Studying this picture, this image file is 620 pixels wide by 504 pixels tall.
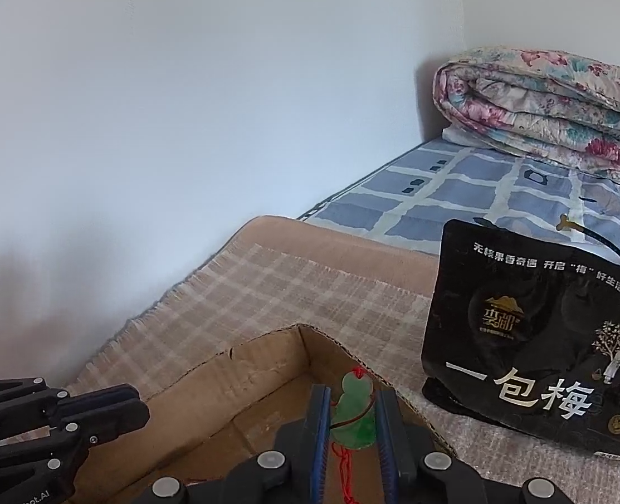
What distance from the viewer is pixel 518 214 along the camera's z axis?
0.496 metres

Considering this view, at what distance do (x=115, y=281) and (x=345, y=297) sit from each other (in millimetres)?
285

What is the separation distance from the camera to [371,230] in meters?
0.517

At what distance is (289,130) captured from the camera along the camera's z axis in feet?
1.816

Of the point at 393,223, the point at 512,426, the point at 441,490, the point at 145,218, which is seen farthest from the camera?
the point at 393,223

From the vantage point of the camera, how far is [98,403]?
0.152 m

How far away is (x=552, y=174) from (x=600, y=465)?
0.729 m

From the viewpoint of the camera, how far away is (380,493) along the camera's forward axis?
0.183 meters

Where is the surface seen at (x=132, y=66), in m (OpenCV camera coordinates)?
(-0.213, -0.227, 0.325)

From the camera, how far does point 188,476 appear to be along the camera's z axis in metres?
0.214

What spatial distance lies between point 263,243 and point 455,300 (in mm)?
332

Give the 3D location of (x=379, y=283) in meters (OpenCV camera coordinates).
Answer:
(0.078, 0.035, 0.380)

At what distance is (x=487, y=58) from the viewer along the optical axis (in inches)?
27.51

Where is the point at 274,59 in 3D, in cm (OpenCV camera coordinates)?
(-6.3, -30.9, 48.4)

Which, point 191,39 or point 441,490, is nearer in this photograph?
point 441,490

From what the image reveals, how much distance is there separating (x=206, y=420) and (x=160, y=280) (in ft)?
0.804

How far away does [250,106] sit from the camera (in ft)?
1.578

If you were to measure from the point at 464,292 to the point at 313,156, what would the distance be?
477mm

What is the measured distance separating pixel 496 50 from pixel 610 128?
358 millimetres

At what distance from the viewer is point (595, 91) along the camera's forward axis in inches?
21.44

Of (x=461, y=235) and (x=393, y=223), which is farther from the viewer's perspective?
(x=393, y=223)

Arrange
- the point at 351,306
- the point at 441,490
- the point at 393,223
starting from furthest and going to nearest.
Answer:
the point at 393,223
the point at 351,306
the point at 441,490

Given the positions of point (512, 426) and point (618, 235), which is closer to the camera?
point (512, 426)
